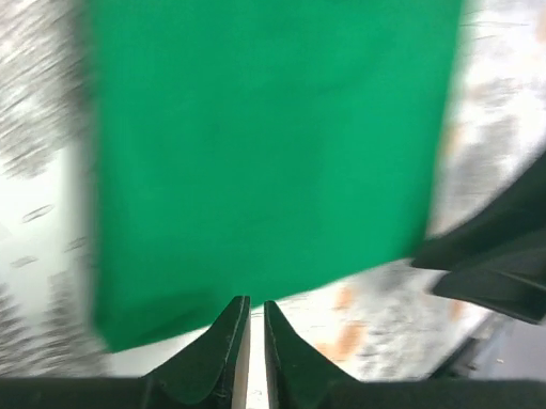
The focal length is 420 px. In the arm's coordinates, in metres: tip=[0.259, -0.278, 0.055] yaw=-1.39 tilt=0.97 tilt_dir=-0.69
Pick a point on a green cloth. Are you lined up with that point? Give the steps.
Green cloth: pixel (266, 157)
Going straight down, the gripper lands at: (192, 283)
Offset right in the image: about 0.041 m
Offset up in the image: about 0.048 m
Image right, in the arm's axes = (cos(yaw), sin(yaw)) = (cos(-1.39), sin(-1.39)) = (0.180, -0.984)
Image up, in the arm's axes = (-sin(yaw), cos(yaw)) = (0.984, 0.180)
Move = offset right * image right + offset up * image up = 0.041 * (0.180, -0.984) + 0.048 * (0.984, 0.180) = (0.055, -0.032) m
New position = tip + move = (0.259, -0.278) + (0.055, -0.032) = (0.314, -0.310) m
Distance to move = sqrt(0.055^2 + (-0.032)^2) = 0.064 m
Lined up (within 0.02 m)? 0.064 >= 0.02, so no
